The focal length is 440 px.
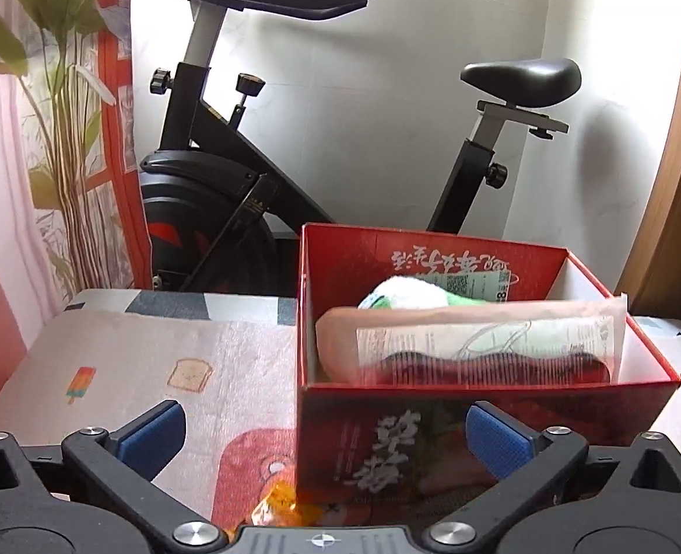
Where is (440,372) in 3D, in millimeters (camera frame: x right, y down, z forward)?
(67, 63, 280)

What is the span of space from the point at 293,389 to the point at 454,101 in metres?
0.913

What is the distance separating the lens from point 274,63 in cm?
98.4

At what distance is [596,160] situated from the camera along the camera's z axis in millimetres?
779

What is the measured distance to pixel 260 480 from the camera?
31.5 cm

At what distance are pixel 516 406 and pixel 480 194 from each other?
1028 millimetres

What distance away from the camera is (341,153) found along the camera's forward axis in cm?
110.4

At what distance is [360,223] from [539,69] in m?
0.648

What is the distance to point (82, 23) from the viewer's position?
1.374ft

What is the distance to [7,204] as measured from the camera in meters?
0.352

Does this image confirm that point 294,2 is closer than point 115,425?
No

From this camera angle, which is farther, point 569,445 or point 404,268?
point 404,268

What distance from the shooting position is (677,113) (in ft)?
1.682

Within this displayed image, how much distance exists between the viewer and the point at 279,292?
999mm

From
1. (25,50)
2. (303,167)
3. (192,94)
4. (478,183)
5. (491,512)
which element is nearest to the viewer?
(491,512)

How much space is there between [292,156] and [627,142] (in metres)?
0.796

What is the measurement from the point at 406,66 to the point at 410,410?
38.26 inches

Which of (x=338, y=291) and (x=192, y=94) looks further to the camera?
(x=192, y=94)

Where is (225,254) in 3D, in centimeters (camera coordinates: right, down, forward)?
(-23.9, -4.7, 88.4)

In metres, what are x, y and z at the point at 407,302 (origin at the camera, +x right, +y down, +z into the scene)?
(0.056, 0.020, 0.357)

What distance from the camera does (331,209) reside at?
1179 mm

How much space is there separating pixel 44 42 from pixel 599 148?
3.140 ft

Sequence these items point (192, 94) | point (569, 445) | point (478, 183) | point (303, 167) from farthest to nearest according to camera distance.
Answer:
1. point (303, 167)
2. point (478, 183)
3. point (192, 94)
4. point (569, 445)
